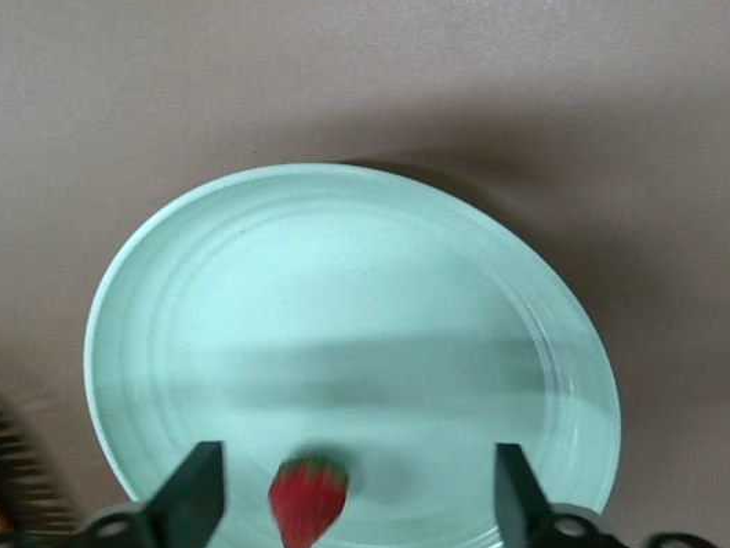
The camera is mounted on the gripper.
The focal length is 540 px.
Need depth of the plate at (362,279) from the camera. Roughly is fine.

Close to 19 cm.

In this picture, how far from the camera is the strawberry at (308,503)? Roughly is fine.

I'd say 21 cm.

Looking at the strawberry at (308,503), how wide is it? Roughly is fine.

3 cm

